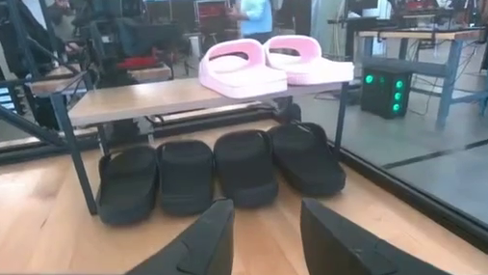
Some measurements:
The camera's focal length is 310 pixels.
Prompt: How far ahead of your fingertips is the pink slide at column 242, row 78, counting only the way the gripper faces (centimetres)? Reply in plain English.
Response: 34.1 cm.

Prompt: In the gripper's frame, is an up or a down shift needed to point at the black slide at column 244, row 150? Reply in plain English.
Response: In the end effector's frame, the vertical direction toward the black slide at column 244, row 150 is down.

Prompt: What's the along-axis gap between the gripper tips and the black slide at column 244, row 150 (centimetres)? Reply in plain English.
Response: 42.1 cm along the approach axis.

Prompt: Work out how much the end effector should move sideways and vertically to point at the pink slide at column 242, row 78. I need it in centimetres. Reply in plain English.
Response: Move 0.9 cm to the left and 1.8 cm up.

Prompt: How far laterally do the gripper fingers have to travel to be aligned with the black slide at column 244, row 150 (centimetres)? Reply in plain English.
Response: 0.5 cm to the left or so.

